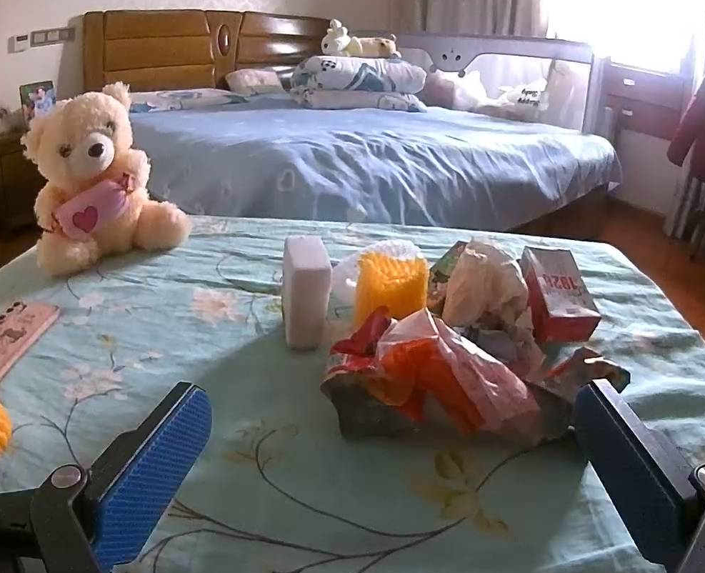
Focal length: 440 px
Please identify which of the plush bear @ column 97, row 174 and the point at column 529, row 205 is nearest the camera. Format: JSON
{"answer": "plush bear @ column 97, row 174"}
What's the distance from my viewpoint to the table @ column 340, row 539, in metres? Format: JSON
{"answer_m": 0.20}
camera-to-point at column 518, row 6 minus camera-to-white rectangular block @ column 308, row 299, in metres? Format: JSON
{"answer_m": 2.13}
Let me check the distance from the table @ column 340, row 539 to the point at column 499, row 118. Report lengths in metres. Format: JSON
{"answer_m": 2.22}
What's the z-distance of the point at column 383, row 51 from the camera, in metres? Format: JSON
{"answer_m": 1.95}
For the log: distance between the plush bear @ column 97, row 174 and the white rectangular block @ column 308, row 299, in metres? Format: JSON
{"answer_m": 0.30}
